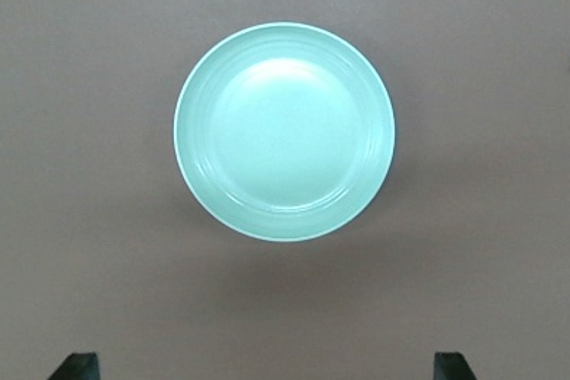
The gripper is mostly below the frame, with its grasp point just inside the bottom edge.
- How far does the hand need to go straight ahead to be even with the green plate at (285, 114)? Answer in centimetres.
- Counting only the direction the gripper points, the green plate at (285, 114) is ahead of the jaw tips by 36.4 centimetres.
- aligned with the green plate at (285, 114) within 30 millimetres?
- no
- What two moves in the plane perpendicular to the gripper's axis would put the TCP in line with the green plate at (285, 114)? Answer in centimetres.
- To line the gripper up with the green plate at (285, 114) in its own frame, it should move 0.7 centimetres to the left and 6.4 centimetres up.
